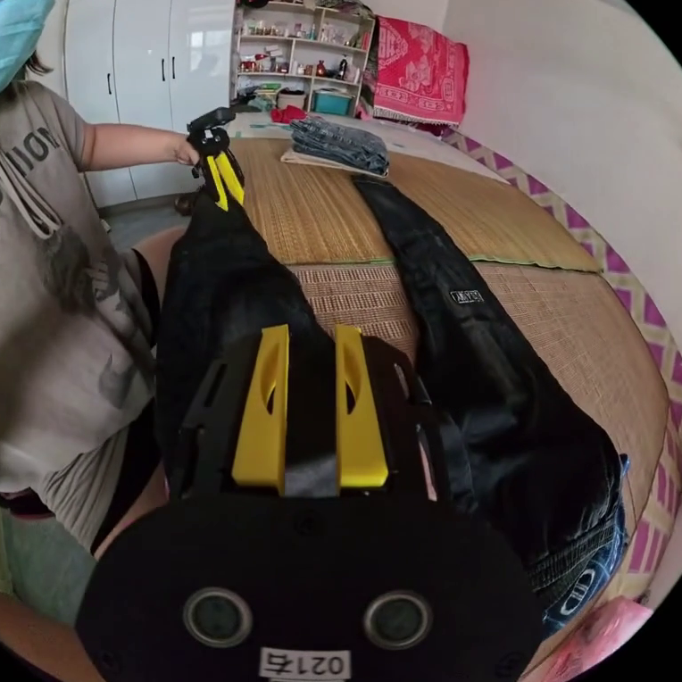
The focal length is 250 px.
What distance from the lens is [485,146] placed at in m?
1.822

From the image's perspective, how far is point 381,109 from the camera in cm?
184.3

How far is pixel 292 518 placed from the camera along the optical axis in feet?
0.157

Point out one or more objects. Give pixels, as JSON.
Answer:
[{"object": "blue garment", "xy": [590, 576]}, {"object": "person", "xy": [11, 268]}]

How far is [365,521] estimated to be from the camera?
49mm

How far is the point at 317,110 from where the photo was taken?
6.639ft

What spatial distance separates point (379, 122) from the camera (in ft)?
6.619

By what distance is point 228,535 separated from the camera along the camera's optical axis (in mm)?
42

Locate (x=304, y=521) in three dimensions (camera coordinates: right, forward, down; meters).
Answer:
(-0.007, 0.048, 0.041)

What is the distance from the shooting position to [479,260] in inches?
29.96

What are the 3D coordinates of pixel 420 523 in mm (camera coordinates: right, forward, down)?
(19, 48, 42)
